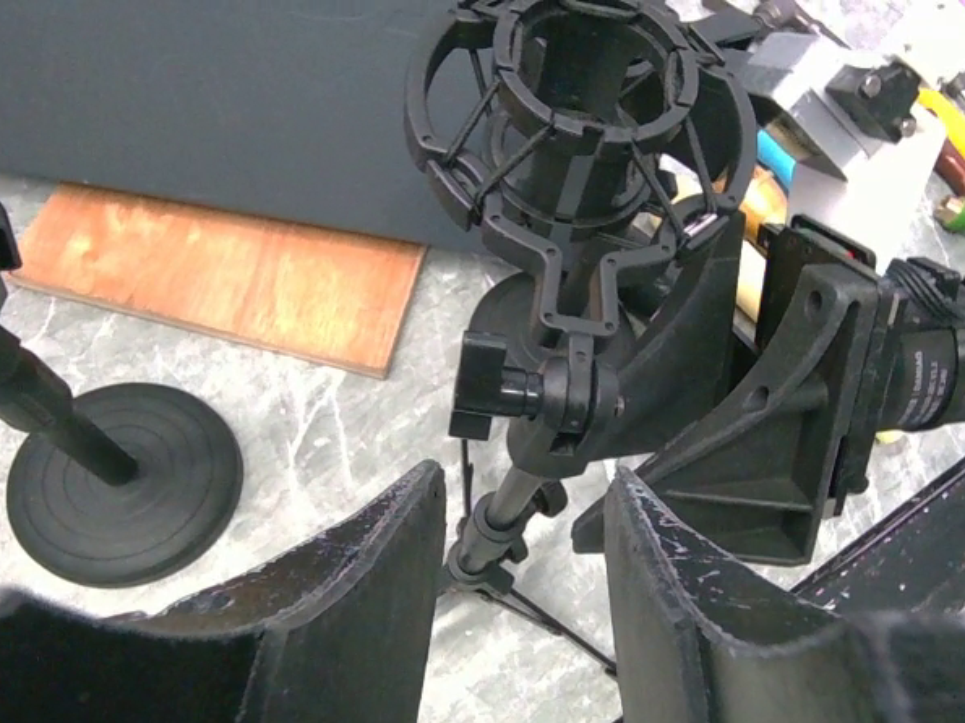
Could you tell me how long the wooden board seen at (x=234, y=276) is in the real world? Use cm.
I'd put the wooden board seen at (x=234, y=276) at 22.3 cm.

